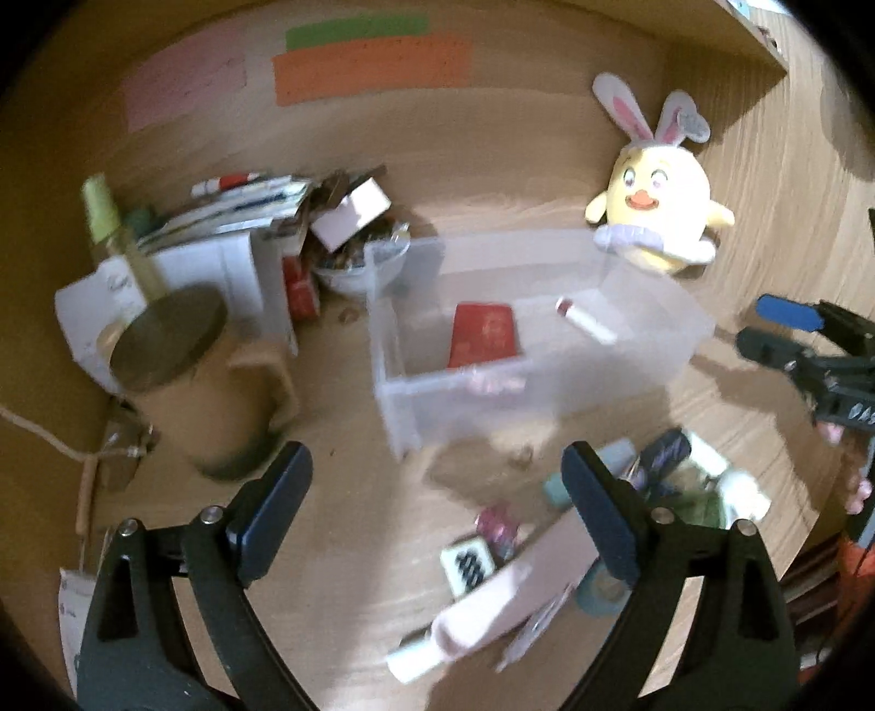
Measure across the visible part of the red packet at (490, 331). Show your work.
True size ≈ 5.7 cm
Edges: (452, 336), (514, 328)
Size in the image = √((514 - 452)² + (336 - 328)²) = 63 px
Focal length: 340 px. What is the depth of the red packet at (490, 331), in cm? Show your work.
Depth = focal length × true size / size in the image = 340 × 5.7 / 63 = 30.8 cm
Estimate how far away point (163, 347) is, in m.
0.138
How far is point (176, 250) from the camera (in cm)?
17.8
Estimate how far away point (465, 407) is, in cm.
19.5
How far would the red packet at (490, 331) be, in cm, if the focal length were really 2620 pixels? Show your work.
Depth = focal length × true size / size in the image = 2620 × 5.7 / 63 = 237.0 cm
